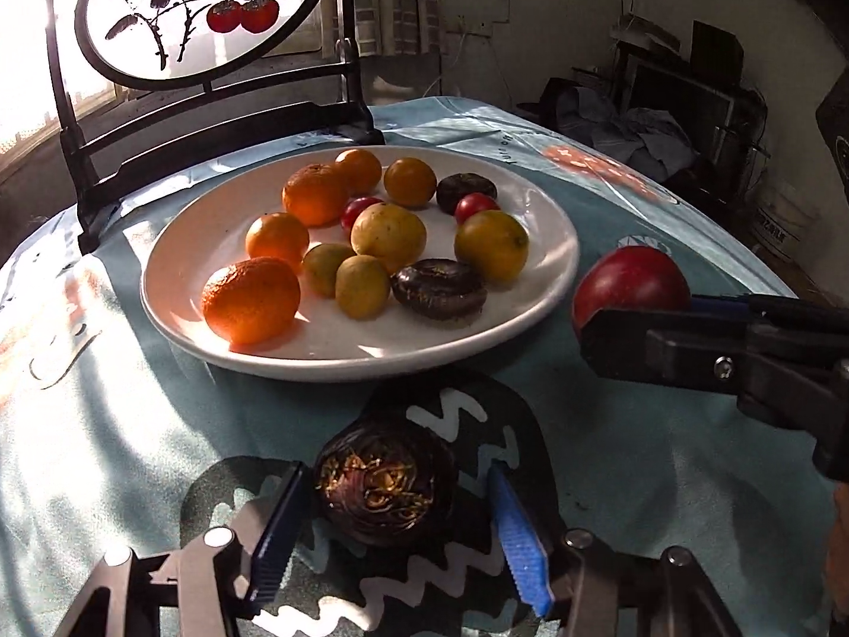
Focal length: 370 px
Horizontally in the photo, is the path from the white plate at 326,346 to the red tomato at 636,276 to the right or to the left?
right

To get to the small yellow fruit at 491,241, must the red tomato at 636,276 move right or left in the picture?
left

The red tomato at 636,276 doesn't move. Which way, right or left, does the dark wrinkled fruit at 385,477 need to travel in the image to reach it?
right

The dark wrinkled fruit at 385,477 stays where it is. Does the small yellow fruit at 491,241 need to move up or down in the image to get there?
down

